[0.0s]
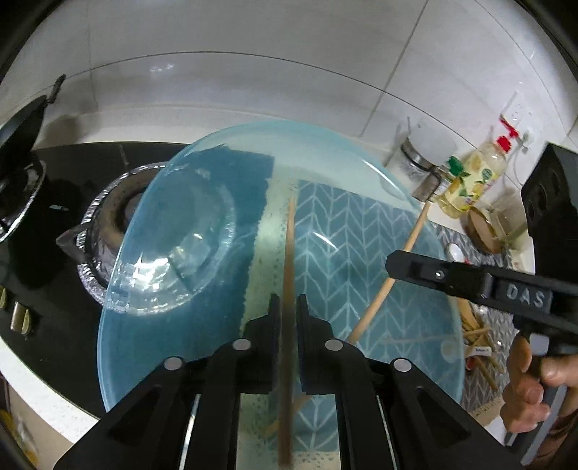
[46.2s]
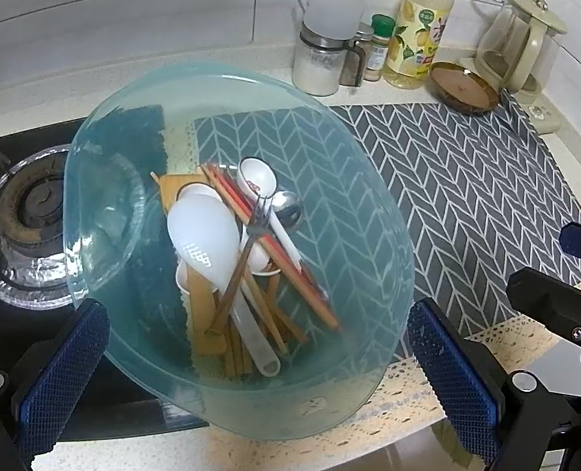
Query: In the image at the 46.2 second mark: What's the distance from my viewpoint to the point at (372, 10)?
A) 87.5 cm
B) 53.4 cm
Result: B)
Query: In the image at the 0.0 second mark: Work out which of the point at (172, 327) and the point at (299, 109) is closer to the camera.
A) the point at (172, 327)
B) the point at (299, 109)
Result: A)
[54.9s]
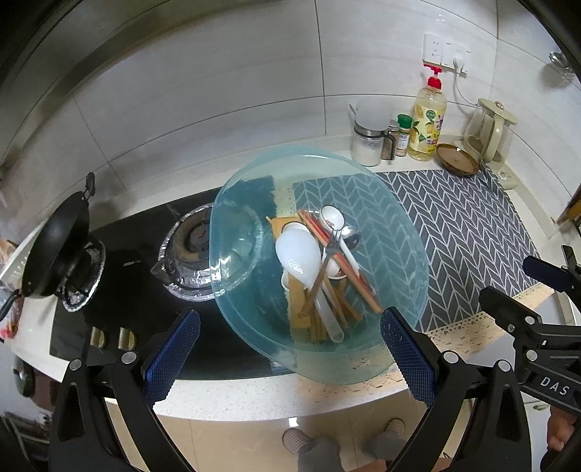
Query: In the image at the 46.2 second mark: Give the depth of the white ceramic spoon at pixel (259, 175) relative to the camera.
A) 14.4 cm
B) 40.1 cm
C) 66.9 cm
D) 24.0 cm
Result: B)
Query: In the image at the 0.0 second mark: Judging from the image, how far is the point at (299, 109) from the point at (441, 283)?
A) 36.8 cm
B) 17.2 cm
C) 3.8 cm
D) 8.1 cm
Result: A)
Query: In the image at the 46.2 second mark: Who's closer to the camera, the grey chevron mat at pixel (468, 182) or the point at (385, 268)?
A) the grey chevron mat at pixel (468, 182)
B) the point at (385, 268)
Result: B)
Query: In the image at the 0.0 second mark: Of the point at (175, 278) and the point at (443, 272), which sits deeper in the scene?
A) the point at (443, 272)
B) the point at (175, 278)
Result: B)
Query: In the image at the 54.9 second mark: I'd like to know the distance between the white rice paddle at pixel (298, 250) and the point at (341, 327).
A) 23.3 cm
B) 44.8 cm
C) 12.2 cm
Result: C)
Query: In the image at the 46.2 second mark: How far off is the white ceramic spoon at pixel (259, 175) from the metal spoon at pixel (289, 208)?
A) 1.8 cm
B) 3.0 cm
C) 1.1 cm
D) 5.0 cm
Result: D)
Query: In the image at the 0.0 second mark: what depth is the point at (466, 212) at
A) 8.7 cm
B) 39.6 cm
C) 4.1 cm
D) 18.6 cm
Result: B)
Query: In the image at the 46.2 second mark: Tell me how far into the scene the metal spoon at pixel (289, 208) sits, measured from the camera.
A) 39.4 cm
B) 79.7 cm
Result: A)
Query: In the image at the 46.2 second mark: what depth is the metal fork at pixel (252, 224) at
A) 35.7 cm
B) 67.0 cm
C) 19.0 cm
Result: A)
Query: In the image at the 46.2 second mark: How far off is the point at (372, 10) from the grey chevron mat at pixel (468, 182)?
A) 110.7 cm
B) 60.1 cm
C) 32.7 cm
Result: C)
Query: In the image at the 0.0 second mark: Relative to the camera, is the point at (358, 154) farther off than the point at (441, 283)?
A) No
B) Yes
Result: B)
